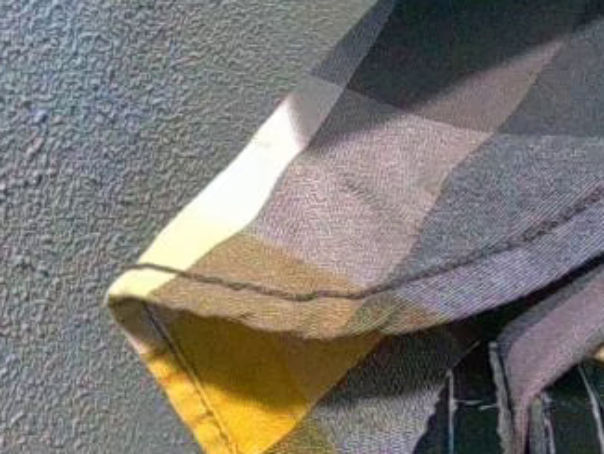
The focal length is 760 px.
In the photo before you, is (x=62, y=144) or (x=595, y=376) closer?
(x=595, y=376)

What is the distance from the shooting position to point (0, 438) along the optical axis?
0.214 metres

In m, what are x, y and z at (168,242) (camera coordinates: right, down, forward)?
(-0.018, 0.002, 0.106)

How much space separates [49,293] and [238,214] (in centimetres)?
12.7

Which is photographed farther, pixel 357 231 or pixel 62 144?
pixel 62 144

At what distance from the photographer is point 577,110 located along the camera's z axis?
0.324ft

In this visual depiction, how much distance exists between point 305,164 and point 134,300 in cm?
3.0

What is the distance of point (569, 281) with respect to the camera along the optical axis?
0.090 m

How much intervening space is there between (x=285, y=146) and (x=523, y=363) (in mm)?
47

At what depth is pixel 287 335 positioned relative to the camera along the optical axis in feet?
0.343

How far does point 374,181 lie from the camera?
0.344 ft

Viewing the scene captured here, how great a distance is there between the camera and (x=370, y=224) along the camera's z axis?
0.332ft

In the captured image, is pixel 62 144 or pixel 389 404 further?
pixel 62 144

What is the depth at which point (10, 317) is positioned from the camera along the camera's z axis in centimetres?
20.9

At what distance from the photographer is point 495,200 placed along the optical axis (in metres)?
0.097

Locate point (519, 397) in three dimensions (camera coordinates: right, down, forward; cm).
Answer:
(2.5, 1.9, 8.3)

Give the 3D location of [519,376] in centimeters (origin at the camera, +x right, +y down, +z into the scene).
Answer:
(2.5, 1.7, 8.6)

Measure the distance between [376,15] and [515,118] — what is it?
0.029 m

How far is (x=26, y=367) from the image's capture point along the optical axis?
21.7 centimetres

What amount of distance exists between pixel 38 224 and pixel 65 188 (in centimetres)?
1.2

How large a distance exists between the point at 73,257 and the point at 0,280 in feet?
0.074
